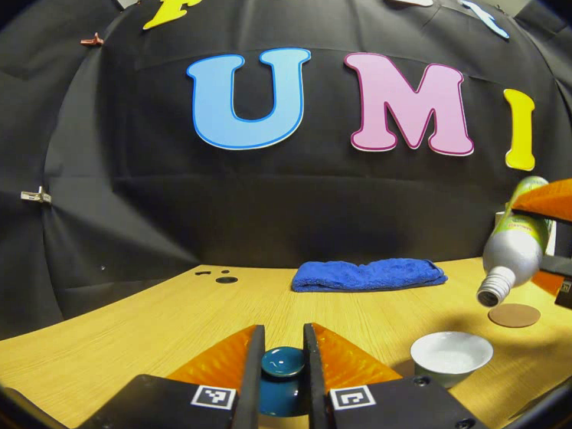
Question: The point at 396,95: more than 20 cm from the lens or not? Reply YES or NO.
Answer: YES

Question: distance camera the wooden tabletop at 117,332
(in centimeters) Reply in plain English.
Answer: Looking through the camera, the wooden tabletop at 117,332 is about 26 cm away.

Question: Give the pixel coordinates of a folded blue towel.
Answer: 368,275

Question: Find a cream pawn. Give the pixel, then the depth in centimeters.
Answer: This image doesn't seem to have a cream pawn in it.

